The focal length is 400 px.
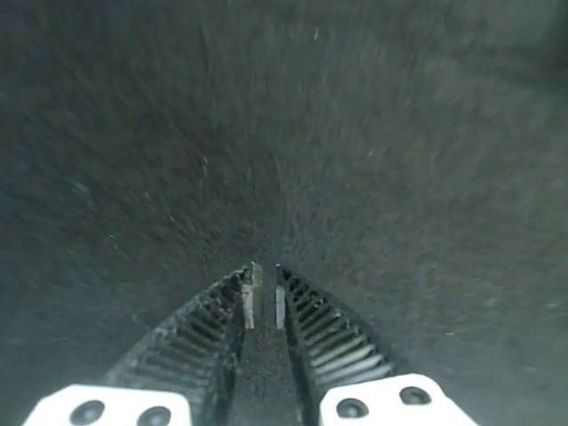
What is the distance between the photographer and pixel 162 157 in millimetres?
140

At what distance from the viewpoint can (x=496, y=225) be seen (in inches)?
5.79

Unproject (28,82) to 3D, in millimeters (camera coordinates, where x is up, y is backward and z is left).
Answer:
(44, -143, 89)

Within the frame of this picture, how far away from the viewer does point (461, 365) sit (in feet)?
0.497

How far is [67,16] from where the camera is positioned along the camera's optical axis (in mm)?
141

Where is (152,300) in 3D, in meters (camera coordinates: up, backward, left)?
(-0.032, -0.140, 0.044)

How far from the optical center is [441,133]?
144 mm

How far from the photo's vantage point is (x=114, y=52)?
14.1cm

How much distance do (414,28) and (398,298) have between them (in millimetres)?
96

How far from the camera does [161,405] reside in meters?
0.074

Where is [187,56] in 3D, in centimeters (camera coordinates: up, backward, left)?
(5.3, -14.1, 3.2)

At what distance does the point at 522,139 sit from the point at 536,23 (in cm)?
4.0

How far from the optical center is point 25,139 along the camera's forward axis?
0.476 feet

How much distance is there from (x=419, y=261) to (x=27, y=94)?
0.153m

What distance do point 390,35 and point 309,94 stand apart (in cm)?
3.4

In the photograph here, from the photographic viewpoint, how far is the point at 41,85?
0.469 ft

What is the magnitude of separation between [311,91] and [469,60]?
5.6 cm

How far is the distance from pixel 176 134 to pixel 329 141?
0.054 m
